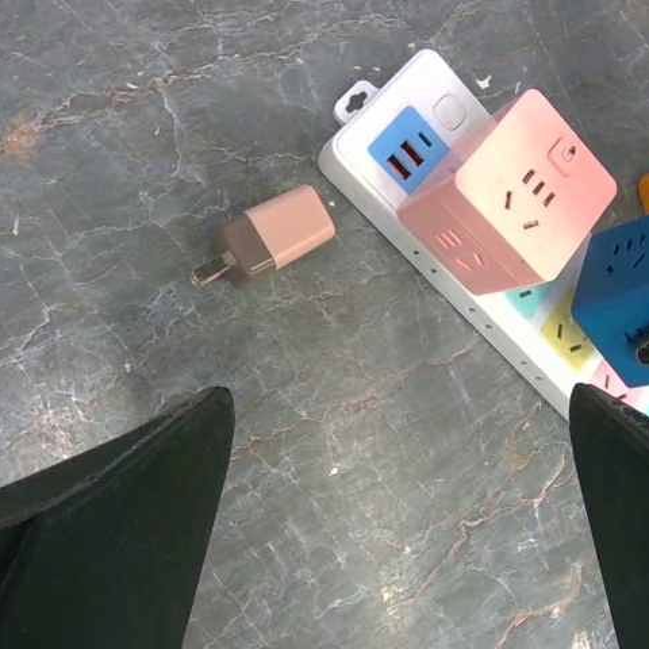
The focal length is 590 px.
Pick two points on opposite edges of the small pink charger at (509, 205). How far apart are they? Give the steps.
Real size ≈ 7.9 cm
Edges: (448, 267), (578, 137)
Size in the image = √((578 − 448)² + (267 − 137)²) = 184 px
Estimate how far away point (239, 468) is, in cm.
27.0
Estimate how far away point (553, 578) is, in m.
0.337
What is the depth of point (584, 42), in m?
0.362
